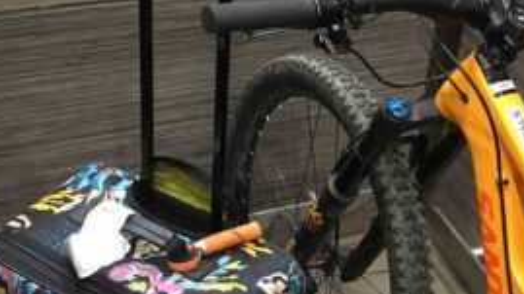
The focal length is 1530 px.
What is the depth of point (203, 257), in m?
2.26
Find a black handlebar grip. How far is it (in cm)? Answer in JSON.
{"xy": [263, 14], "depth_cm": 199.9}
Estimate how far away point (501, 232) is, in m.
2.17
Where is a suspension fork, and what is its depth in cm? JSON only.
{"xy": [353, 180], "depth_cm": 235.5}
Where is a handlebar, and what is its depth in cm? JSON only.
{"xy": [462, 4], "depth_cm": 210.9}
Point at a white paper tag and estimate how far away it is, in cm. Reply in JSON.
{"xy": [100, 238], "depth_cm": 221.0}
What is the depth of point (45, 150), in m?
2.75
